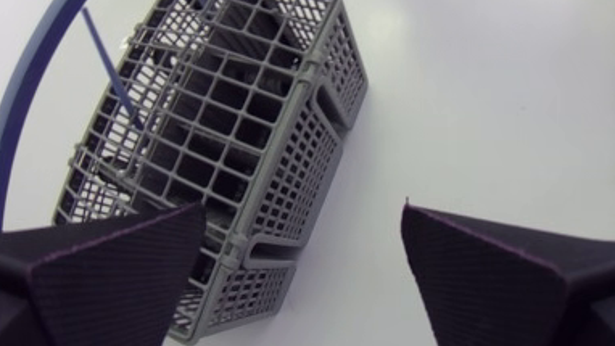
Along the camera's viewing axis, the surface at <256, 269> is 0.216 meters out.
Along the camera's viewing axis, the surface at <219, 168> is 0.181 meters out.
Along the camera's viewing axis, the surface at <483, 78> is 0.271 meters out.
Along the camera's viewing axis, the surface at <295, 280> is 0.281 meters out.
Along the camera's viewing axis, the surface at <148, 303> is 0.070 meters out.
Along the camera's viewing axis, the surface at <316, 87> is 0.200 meters out.
